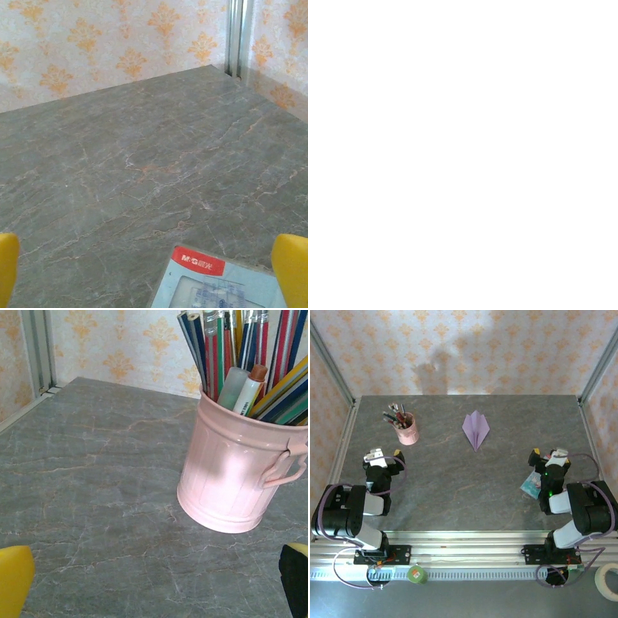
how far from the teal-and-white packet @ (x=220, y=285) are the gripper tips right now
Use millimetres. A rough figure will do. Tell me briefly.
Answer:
Something like 104mm.
